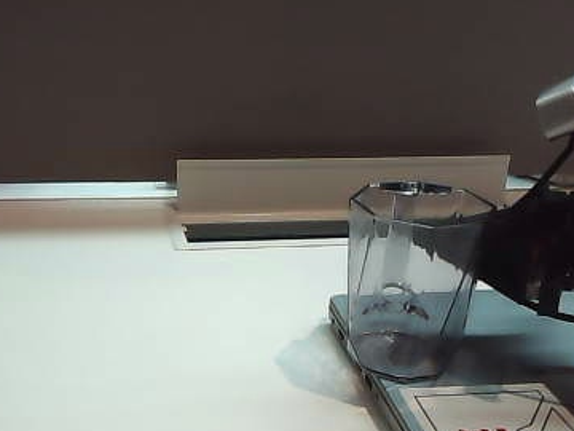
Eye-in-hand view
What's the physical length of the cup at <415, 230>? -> 120 mm
